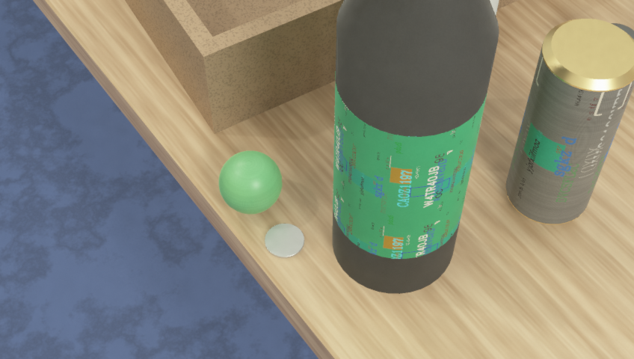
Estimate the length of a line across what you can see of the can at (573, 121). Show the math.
Real size ~ 5.2 cm
Opposite edges: (525, 109), (615, 133)
Size in the image = sqrt((615 - 525)**2 + (133 - 109)**2) = 93 px
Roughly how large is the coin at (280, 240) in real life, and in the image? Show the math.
Real size ~ 2.4 cm
Opposite edges: (265, 240), (303, 240)
Size in the image = 303 - 265 = 38 px
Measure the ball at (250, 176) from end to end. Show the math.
Real size ~ 3.9 cm
Opposite edges: (250, 150), (250, 213)
Size in the image = 213 - 150 = 63 px
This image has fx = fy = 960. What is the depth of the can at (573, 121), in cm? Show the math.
Distance = focal length * real size / size in the image = 960 * 5.2 / 93 = 53.7 cm
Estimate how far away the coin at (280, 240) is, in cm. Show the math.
Distance = focal length * real size / size in the image = 960 * 2.4 / 38 = 60.6 cm
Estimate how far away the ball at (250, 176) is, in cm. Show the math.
Distance = focal length * real size / size in the image = 960 * 3.9 / 63 = 59.4 cm
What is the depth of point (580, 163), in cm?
55.1
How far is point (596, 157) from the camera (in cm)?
55.2
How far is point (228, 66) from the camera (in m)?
0.609
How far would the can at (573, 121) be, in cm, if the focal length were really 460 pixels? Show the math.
Distance = focal length * real size / size in the image = 460 * 5.2 / 93 = 25.7 cm
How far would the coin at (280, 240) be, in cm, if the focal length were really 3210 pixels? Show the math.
Distance = focal length * real size / size in the image = 3210 * 2.4 / 38 = 202.7 cm
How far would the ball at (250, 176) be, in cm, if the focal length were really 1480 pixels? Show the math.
Distance = focal length * real size / size in the image = 1480 * 3.9 / 63 = 91.6 cm
